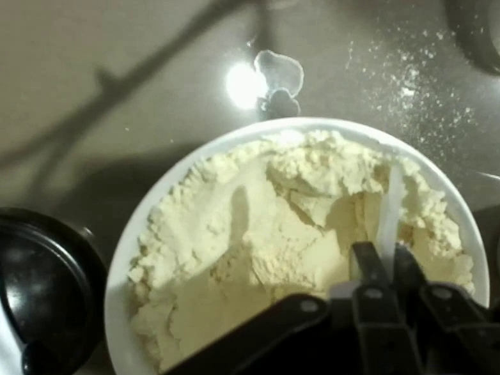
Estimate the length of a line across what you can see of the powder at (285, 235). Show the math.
True size ≈ 13.2 cm
Opposite edges: (129, 275), (443, 195)
Apparent size = √((443 - 129)² + (275 - 195)²) = 324 px
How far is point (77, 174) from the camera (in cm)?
23.6
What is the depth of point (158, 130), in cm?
23.8
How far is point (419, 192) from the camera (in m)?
0.20
